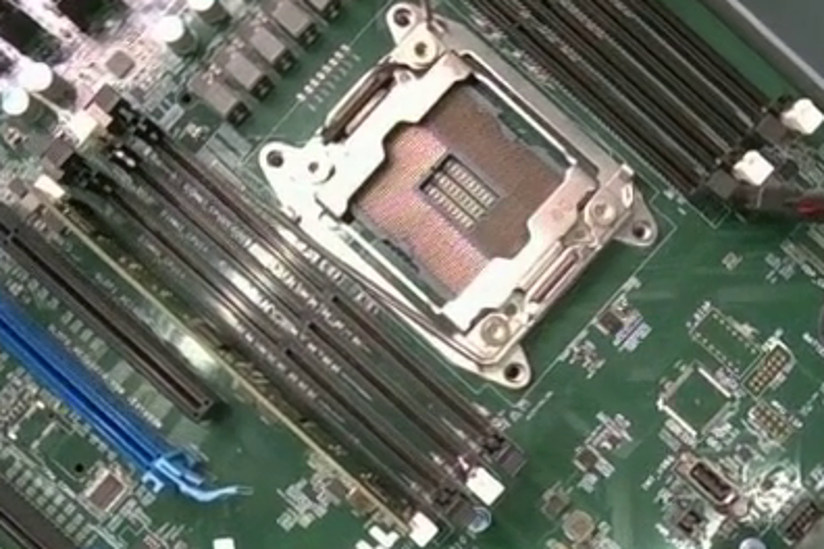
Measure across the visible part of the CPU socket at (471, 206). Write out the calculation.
Actual size: about 8.5 cm
Opposite edges: (346, 96), (566, 290)
Size in the image = sqrt((566 - 346)^2 + (290 - 96)^2) = 293 px
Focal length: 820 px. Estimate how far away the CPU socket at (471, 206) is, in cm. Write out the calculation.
Depth = focal length * actual size / size in the image = 820 * 8.5 / 293 = 23.8 cm
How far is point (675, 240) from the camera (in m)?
0.24
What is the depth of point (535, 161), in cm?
23.9
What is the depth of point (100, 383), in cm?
24.1
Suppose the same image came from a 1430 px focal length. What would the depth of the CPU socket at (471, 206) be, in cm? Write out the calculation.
Depth = focal length * actual size / size in the image = 1430 * 8.5 / 293 = 41.5 cm
